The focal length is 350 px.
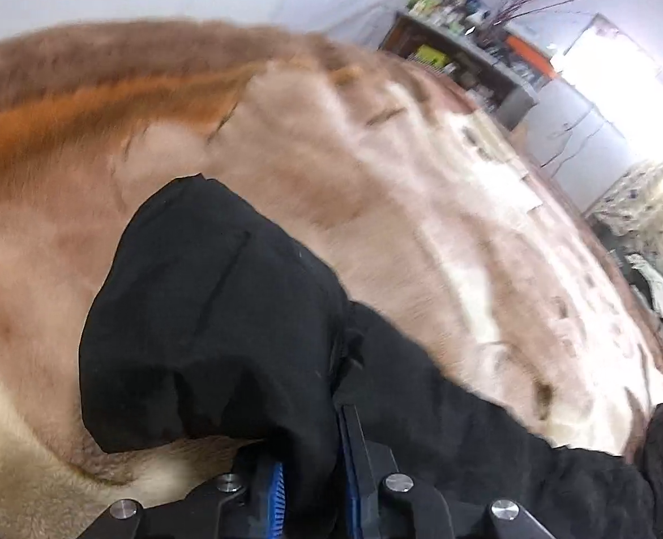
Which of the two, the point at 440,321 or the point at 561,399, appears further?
the point at 561,399

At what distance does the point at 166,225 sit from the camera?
110mm

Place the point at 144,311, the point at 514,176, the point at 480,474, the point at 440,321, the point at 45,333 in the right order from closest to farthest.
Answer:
the point at 144,311
the point at 45,333
the point at 480,474
the point at 440,321
the point at 514,176

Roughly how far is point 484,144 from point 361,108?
0.44 metres

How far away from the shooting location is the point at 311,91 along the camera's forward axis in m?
0.31

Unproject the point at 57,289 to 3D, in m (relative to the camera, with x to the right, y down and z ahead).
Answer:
(-0.139, 0.004, 0.138)

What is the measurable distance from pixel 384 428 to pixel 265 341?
0.235 ft

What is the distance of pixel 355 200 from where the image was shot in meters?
0.25

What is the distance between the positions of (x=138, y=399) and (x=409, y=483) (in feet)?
0.25

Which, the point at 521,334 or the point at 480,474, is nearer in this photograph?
the point at 480,474

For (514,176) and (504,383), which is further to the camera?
(514,176)

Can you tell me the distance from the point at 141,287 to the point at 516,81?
5.397 ft

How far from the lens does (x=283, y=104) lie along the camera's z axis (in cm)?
28.1

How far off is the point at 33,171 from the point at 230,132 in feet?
0.49

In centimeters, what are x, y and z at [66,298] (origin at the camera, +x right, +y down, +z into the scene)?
(-13.3, 0.9, 13.8)

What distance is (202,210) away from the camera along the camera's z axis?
11.5 centimetres

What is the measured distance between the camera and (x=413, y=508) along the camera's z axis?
61 millimetres

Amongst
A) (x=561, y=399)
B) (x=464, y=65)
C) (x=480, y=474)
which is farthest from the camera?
(x=464, y=65)

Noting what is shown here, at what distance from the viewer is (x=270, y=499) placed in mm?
68

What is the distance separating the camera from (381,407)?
0.14 metres

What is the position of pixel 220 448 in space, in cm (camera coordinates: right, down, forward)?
(-4.9, 7.7, 13.3)

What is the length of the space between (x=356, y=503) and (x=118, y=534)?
0.180ft

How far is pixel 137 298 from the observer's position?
0.09 meters
